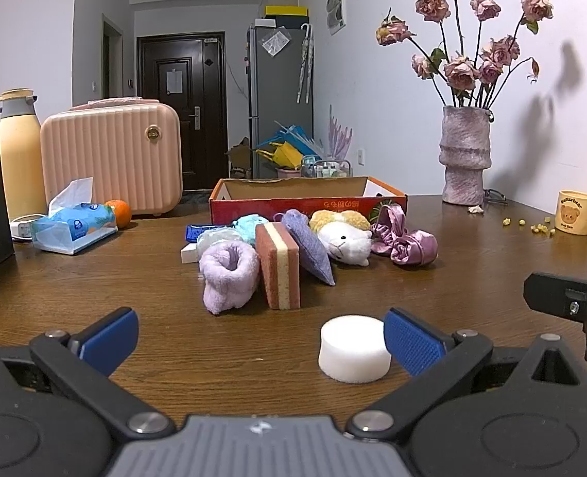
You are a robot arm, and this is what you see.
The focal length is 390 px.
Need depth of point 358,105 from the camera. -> Estimated at 222 centimetres.
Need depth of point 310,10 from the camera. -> Estimated at 308 centimetres.
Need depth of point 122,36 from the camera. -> Estimated at 370 centimetres.
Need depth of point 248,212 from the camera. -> Estimated at 61 centimetres.
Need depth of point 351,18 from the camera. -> Estimated at 212 centimetres.
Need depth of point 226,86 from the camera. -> Estimated at 477 centimetres.
